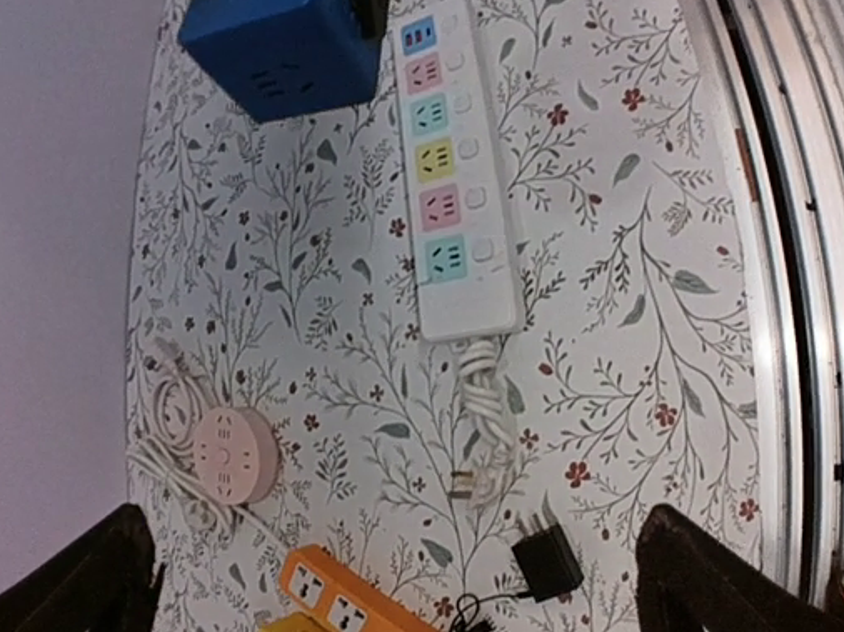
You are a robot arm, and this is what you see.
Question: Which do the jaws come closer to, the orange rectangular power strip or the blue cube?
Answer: The blue cube.

